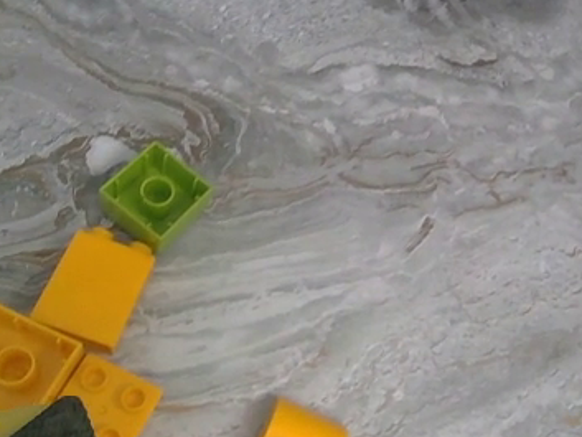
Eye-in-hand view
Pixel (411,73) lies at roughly 35.5 cm from the camera.
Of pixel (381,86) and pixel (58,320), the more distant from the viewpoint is pixel (381,86).
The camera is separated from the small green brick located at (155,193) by 28.0 cm.
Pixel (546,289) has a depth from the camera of 32.1 cm.
